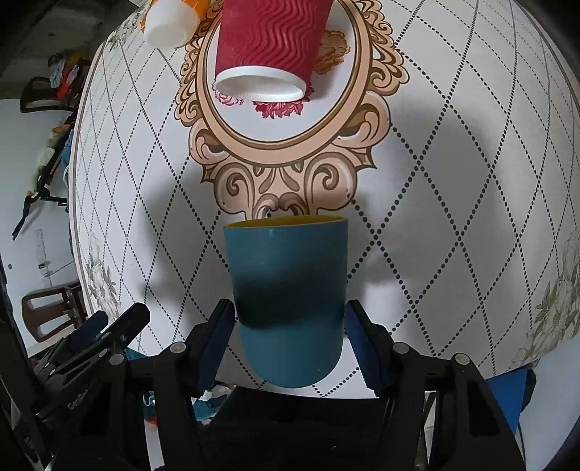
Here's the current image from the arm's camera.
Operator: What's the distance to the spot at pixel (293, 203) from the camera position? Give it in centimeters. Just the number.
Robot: 16.5
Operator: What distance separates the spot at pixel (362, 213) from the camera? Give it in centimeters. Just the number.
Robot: 15.2
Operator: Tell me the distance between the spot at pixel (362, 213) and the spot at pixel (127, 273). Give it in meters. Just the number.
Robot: 0.290
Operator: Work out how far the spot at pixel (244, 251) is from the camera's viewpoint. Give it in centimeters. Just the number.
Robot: 9.9
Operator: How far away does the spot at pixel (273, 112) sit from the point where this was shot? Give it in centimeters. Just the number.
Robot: 15.4
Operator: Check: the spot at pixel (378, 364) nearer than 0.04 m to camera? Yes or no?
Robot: no
